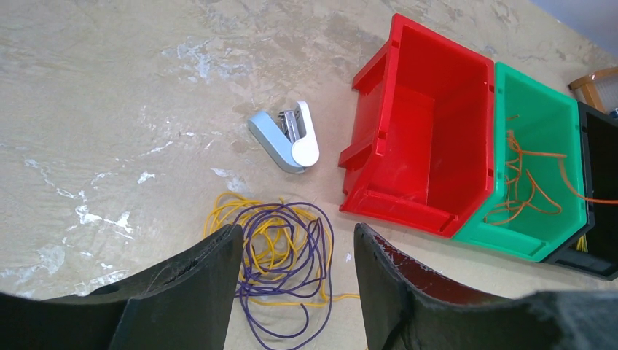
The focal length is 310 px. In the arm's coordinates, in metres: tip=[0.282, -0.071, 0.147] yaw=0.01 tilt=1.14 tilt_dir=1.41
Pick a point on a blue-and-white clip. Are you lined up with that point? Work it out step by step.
Blue-and-white clip: at (290, 145)
Spot straight below the gripper: (250, 247)
Error right in the picture ≈ 0.026 m
Error up in the picture ≈ 0.087 m
Picture right, in the arm's axes = (cos(yaw), sin(yaw)) = (cos(0.01), sin(0.01)) = (1.000, 0.010)
Picture up, in the arm's axes = (-sin(yaw), cos(yaw)) = (-0.010, 1.000)
Move = error right × picture right + error up × picture up = 0.026 × (1.000, 0.010) + 0.087 × (-0.010, 1.000) = (0.025, 0.087) m
New position = tip + move = (0.282, -0.071) + (0.025, 0.087) = (0.307, 0.016) m
Length of the move = √(0.025² + 0.087²) = 0.091 m
Lined up (within 0.02 m)? 0.091 ≥ 0.02, so no
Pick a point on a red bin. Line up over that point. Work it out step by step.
Red bin: at (417, 158)
Spot straight below the gripper: (250, 247)
Error right in the picture ≈ 0.179 m
Error up in the picture ≈ 0.100 m
Picture right, in the arm's axes = (cos(yaw), sin(yaw)) = (cos(0.01), sin(0.01)) = (1.000, 0.010)
Picture up, in the arm's axes = (-sin(yaw), cos(yaw)) = (-0.010, 1.000)
Move = error right × picture right + error up × picture up = 0.179 × (1.000, 0.010) + 0.100 × (-0.010, 1.000) = (0.178, 0.102) m
New position = tip + move = (0.282, -0.071) + (0.178, 0.102) = (0.460, 0.031) m
Length of the move = √(0.178² + 0.102²) = 0.205 m
Lined up before moving (within 0.02 m)? 0.205 ≥ 0.02, so no
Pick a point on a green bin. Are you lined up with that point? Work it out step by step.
Green bin: at (528, 237)
Spot straight below the gripper: (250, 247)
Error right in the picture ≈ 0.280 m
Error up in the picture ≈ 0.013 m
Picture right, in the arm's axes = (cos(yaw), sin(yaw)) = (cos(0.01), sin(0.01)) = (1.000, 0.010)
Picture up, in the arm's axes = (-sin(yaw), cos(yaw)) = (-0.010, 1.000)
Move = error right × picture right + error up × picture up = 0.280 × (1.000, 0.010) + 0.013 × (-0.010, 1.000) = (0.280, 0.016) m
New position = tip + move = (0.282, -0.071) + (0.280, 0.016) = (0.562, -0.055) m
Length of the move = √(0.280² + 0.016²) = 0.280 m
Lined up (within 0.02 m)? 0.280 ≥ 0.02, so no
